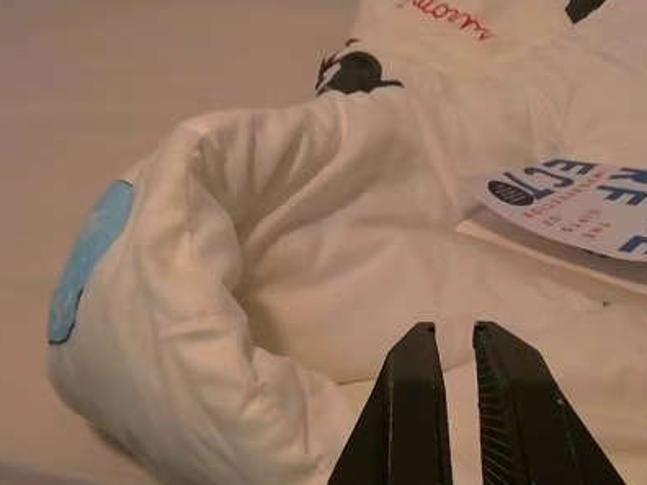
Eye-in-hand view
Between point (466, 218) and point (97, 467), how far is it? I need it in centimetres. 27.8 centimetres.
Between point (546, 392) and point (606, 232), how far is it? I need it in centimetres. 34.9 centimetres.
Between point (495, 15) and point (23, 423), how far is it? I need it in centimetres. 61.3 centimetres.
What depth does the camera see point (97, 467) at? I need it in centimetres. 37.0 centimetres.
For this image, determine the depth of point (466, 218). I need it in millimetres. 463 millimetres.
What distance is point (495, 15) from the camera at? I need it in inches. 29.0 inches.
